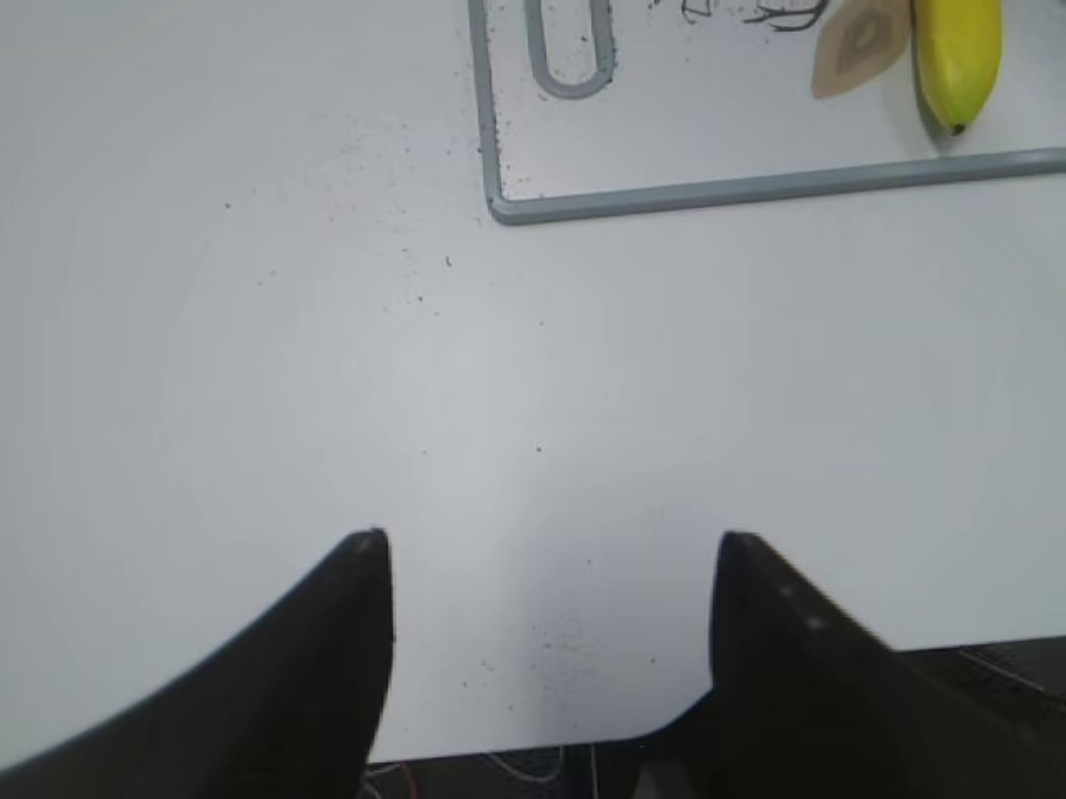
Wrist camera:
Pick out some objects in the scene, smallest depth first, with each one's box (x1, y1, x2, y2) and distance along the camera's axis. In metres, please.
- yellow banana: [914, 0, 1003, 135], 0.354 m
- white cutting board: [488, 0, 1066, 200], 0.385 m

